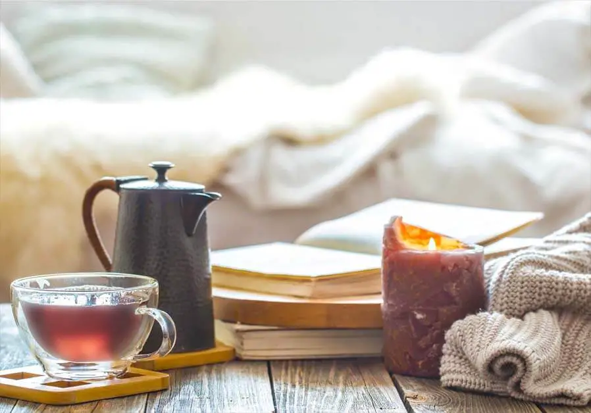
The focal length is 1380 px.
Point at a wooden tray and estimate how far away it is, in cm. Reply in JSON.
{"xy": [296, 310], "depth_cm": 116.7}
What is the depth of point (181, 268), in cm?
116.4
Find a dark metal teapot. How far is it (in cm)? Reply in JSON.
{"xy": [162, 248], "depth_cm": 115.7}
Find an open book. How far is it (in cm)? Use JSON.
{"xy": [359, 249], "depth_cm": 134.3}
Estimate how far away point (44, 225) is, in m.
1.661
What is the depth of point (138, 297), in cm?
106.5
